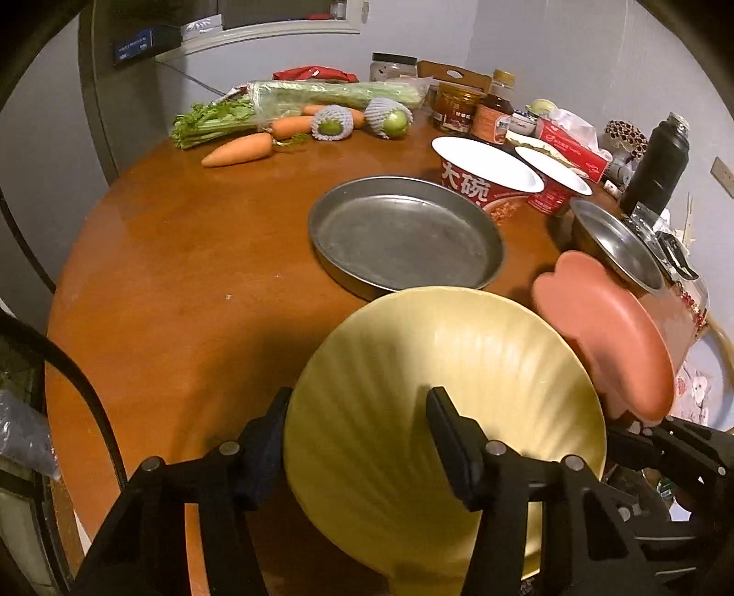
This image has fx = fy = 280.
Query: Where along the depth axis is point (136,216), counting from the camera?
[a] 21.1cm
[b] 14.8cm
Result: a
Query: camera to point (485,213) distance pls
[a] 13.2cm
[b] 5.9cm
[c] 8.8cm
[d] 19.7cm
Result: d
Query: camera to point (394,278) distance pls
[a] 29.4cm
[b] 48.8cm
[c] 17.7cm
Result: c
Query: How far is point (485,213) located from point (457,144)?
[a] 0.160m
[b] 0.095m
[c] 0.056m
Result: b
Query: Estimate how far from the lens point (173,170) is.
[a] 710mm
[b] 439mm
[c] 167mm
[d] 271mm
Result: d
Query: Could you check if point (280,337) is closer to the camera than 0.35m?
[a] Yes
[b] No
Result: a
